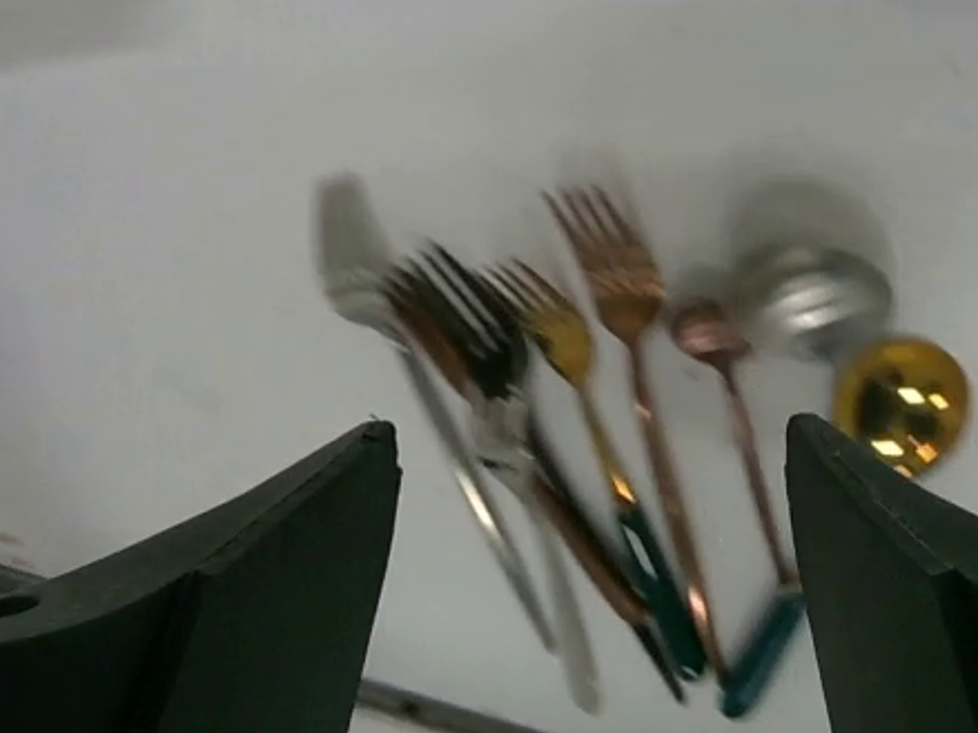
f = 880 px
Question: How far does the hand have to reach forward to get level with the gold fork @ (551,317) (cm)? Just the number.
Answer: 11.9

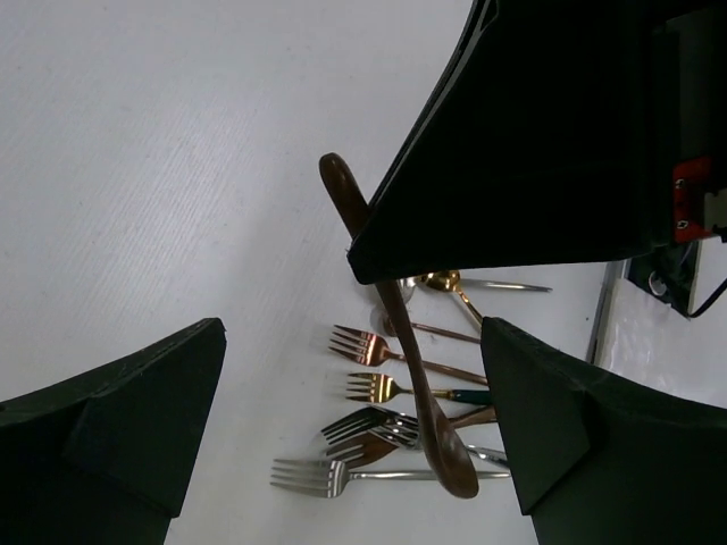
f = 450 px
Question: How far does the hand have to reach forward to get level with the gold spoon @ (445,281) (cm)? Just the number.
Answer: 17.2

